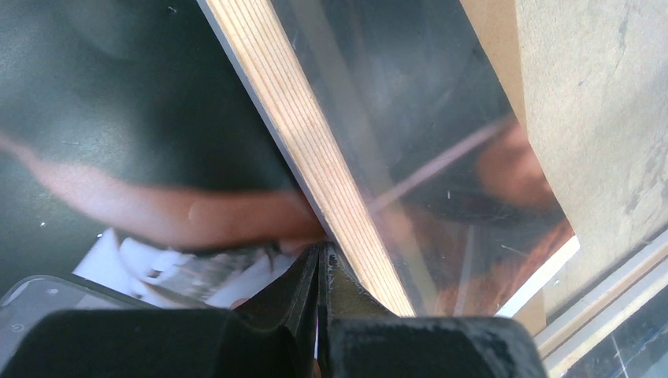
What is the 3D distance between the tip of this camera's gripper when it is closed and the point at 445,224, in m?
0.069

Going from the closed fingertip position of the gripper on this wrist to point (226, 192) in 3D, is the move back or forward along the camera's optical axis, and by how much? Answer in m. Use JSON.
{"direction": "back", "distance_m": 0.019}

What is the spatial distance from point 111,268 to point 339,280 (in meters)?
0.087

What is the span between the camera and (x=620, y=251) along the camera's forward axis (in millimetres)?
261

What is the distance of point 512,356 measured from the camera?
0.030 m

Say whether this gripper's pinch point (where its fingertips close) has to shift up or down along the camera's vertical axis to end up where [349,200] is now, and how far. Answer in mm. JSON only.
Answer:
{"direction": "up", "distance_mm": 22}

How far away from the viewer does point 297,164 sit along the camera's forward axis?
0.123 metres

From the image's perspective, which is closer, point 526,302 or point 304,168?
point 304,168

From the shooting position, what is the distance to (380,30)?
0.420 ft

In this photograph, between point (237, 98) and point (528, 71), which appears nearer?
point (237, 98)

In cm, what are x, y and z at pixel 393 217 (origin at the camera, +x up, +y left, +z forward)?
(-1.2, -2.6, 16.2)

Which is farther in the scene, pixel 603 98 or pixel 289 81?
pixel 603 98

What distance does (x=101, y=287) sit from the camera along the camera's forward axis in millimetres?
123

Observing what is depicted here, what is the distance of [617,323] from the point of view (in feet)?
0.855

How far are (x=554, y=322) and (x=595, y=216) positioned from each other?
0.278ft

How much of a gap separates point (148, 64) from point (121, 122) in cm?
2.1

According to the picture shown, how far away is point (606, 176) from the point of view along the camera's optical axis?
8.77 inches

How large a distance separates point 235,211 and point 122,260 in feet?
0.143

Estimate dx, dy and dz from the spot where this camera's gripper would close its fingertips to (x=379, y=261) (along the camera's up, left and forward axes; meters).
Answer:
(-0.006, -0.026, 0.006)

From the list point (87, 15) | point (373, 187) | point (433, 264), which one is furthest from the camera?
point (433, 264)

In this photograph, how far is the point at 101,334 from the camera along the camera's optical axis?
31mm

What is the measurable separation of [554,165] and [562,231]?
0.044 meters

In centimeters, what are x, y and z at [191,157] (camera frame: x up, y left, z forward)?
(1.3, 5.3, 12.0)

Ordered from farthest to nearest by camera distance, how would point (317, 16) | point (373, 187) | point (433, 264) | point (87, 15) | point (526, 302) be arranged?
point (526, 302), point (433, 264), point (373, 187), point (317, 16), point (87, 15)

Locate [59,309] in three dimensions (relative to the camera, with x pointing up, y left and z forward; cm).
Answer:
(-4.2, 10.1, 12.0)

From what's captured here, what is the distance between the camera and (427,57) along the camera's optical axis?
140 mm
